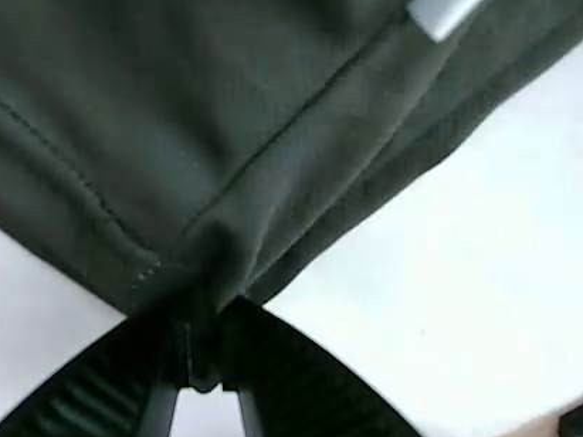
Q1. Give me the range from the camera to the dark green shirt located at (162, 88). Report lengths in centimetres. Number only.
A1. 12.2

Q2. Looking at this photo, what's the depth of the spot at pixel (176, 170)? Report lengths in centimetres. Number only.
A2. 12.6

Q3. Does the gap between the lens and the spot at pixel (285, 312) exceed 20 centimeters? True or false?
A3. False

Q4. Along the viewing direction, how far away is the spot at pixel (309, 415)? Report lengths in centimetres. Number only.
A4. 9.6

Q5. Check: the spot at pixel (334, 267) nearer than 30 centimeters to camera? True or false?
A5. True

